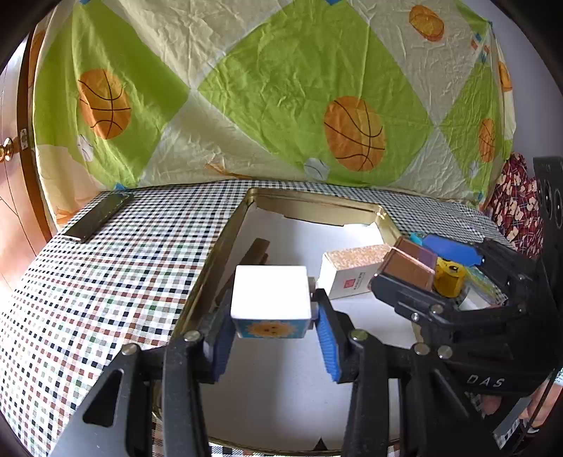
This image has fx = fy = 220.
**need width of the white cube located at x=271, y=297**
Just about 3.8 cm.

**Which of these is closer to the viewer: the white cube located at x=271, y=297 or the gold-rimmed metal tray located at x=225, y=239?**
It looks like the white cube is nearer.

